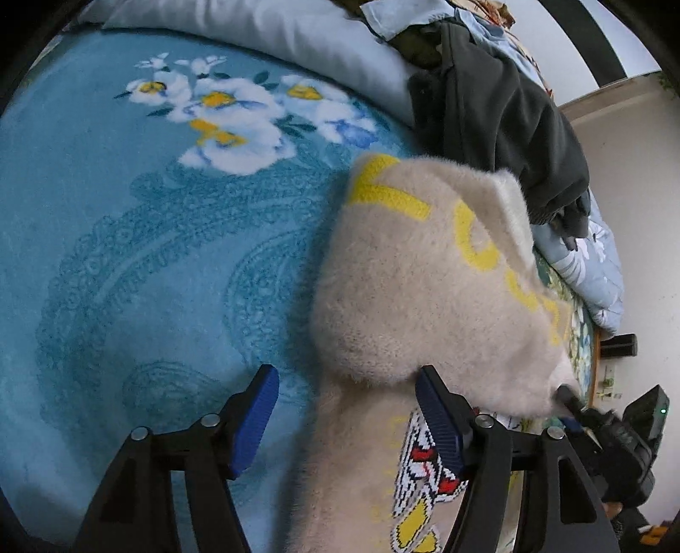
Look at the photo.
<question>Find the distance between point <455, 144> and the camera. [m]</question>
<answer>It's roughly 0.184 m from the lens.</answer>
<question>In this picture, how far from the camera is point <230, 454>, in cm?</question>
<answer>6.1 cm or so.</answer>
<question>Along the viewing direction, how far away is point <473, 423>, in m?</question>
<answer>Its depth is about 0.072 m.</answer>
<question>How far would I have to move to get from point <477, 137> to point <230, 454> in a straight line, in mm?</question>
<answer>Roughly 268 mm in a straight line.</answer>
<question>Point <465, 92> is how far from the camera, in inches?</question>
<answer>The camera is 6.4 in from point <465, 92>.</answer>
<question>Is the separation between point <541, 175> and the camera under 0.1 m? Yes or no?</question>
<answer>no</answer>
